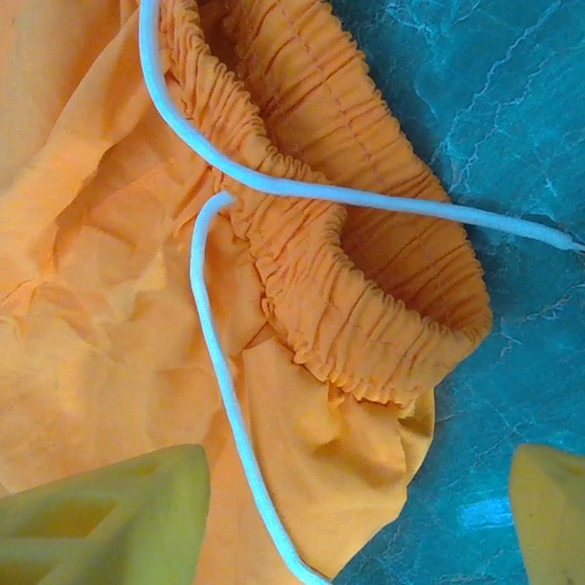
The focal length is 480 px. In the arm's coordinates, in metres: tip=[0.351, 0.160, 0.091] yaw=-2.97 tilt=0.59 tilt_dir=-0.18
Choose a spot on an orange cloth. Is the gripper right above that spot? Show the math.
Orange cloth: at (349, 310)
Going straight down, the gripper lands at: (450, 378)
Offset right in the picture ≈ -0.024 m
Offset up in the picture ≈ 0.020 m
Picture right, in the arm's axes = (cos(yaw), sin(yaw)) = (cos(-2.97), sin(-2.97)) = (-0.985, -0.171)
Picture up, in the arm's axes = (-sin(yaw), cos(yaw)) = (0.171, -0.985)
Move = offset right · picture right + offset up · picture up = -0.024 · (-0.985, -0.171) + 0.020 · (0.171, -0.985) = (0.027, -0.016) m
Goal = tip + move = (0.351, 0.160) + (0.027, -0.016) = (0.378, 0.144) m
Length of the move = √(0.027² + (-0.016)²) = 0.031 m
Lined up (within 0.02 m)? 0.031 ≥ 0.02, so no
